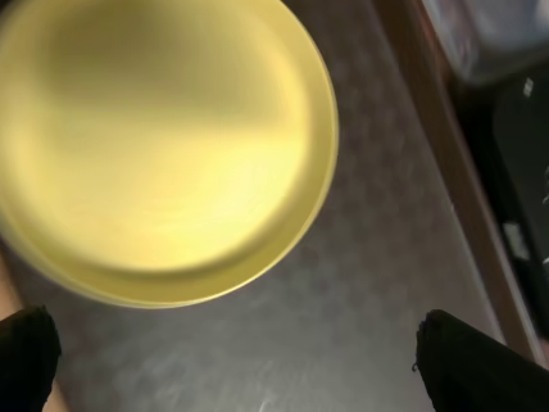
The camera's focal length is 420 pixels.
What's the spacing between the jaw tips and the yellow plate at (150, 114)?
A: 31.4 cm
B: 16.1 cm
B: 16.1 cm
